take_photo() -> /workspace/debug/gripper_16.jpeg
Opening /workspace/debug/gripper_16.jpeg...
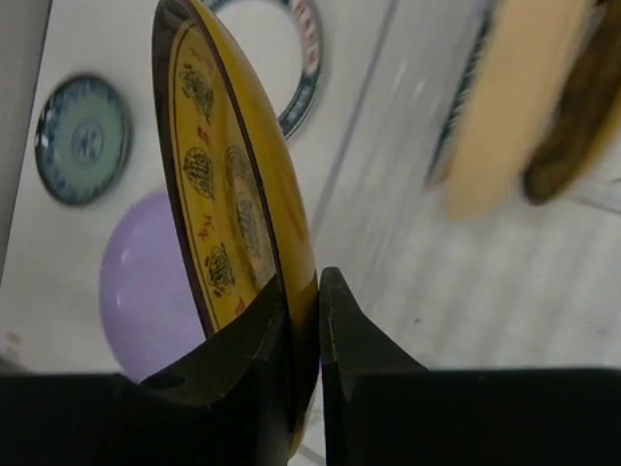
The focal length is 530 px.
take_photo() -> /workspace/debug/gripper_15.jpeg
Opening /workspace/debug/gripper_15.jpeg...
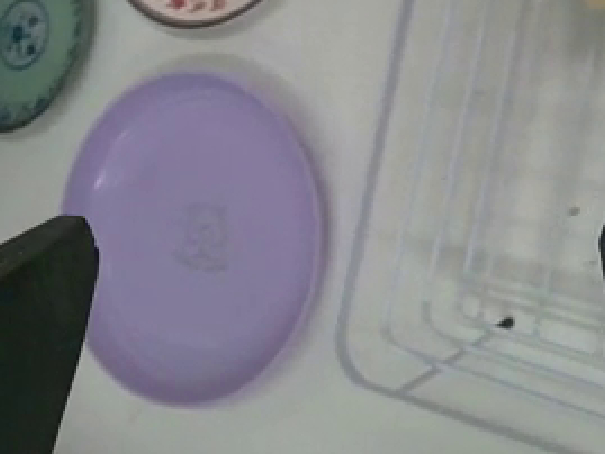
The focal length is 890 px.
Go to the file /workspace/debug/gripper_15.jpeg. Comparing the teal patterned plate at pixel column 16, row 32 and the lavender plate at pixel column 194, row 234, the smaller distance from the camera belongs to the lavender plate.
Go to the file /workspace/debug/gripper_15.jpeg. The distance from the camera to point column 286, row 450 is 0.524 m.
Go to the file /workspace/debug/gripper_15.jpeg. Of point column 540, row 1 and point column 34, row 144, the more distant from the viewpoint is point column 34, row 144.
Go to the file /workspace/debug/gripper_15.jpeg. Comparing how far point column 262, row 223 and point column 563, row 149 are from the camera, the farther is point column 262, row 223.
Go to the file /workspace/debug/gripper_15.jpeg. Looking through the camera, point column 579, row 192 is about 0.430 m away.
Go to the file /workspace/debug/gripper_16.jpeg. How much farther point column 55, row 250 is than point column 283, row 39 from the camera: 0.161 m.
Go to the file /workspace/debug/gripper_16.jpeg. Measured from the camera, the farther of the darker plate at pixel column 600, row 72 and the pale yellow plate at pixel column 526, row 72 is the darker plate.
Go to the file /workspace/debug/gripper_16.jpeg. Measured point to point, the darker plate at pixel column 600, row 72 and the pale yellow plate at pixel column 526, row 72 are 0.083 m apart.
